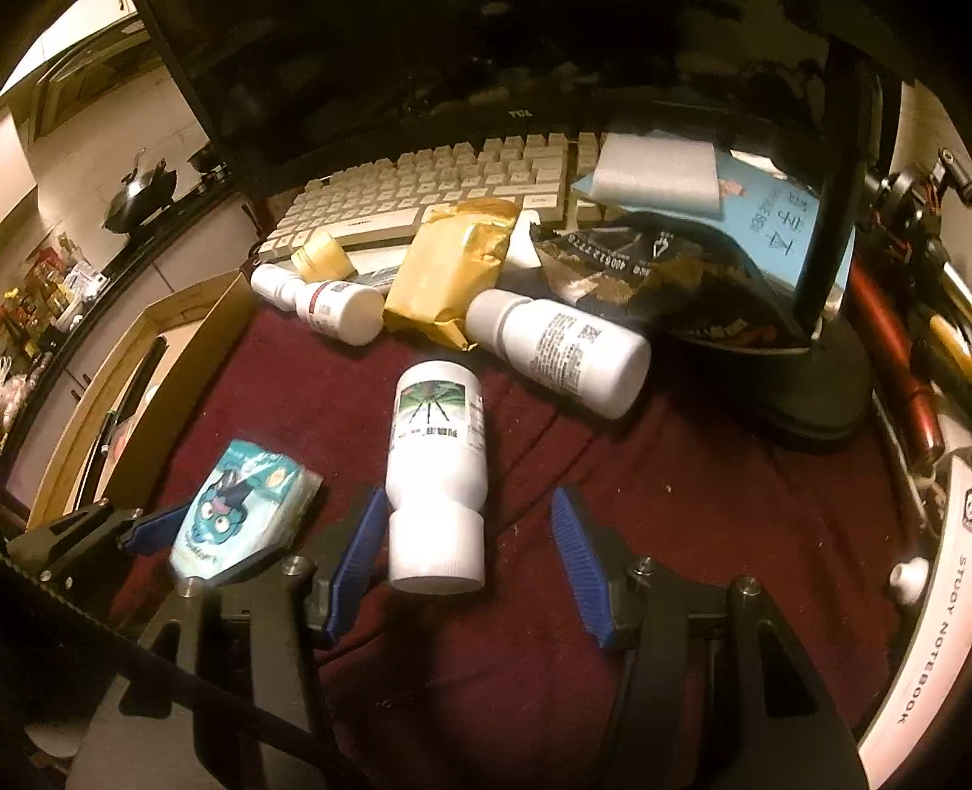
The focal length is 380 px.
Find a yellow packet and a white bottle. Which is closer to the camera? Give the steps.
Yellow packet: at (454, 259), depth: about 16.4 cm
White bottle: at (592, 360), depth: about 12.3 cm
Compare the depths: 12.3 < 16.4
Closer to the camera: white bottle
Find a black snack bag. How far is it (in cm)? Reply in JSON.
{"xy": [676, 275], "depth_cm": 9.3}
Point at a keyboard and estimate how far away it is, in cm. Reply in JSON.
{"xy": [372, 201], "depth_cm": 27.9}
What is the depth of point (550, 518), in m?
0.122
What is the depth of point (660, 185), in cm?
16.5
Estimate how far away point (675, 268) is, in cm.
9.4
